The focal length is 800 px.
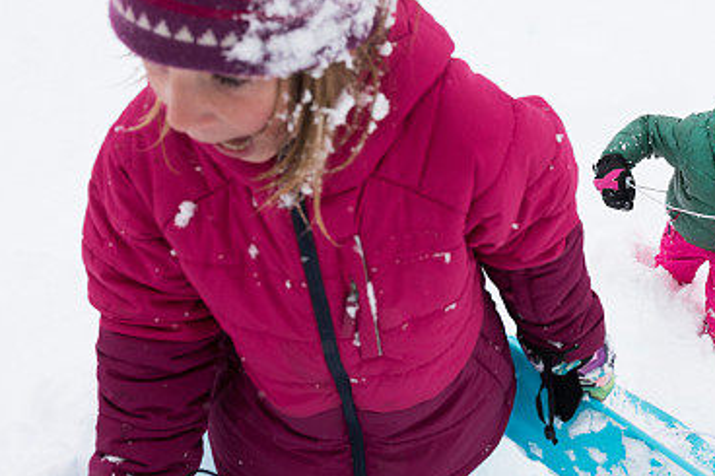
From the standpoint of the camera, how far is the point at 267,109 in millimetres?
969

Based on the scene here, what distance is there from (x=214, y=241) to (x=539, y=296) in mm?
601

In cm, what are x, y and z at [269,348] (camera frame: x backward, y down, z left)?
(-128, 17, 13)

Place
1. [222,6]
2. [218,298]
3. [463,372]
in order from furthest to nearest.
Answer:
[463,372] → [218,298] → [222,6]

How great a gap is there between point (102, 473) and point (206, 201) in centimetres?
55

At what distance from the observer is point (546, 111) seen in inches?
49.1

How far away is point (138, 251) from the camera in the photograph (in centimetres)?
125

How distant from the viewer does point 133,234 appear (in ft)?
3.99

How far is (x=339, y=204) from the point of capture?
1.12m

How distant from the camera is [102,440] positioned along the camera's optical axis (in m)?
1.44

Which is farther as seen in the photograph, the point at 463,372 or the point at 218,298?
the point at 463,372

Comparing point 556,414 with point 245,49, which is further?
point 556,414

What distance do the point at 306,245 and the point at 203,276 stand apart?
17cm

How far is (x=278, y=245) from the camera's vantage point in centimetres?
116

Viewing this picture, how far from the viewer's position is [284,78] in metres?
0.96

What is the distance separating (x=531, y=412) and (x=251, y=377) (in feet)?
2.38

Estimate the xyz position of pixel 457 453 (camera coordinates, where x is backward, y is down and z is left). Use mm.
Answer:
(-1515, 395, -189)

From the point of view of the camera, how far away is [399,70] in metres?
1.03

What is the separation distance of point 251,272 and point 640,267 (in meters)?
1.96

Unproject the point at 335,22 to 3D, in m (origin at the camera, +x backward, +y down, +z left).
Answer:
(-0.88, -0.24, 0.03)

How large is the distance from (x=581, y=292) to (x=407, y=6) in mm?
714

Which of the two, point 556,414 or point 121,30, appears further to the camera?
point 556,414

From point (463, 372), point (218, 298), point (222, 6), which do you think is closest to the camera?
point (222, 6)
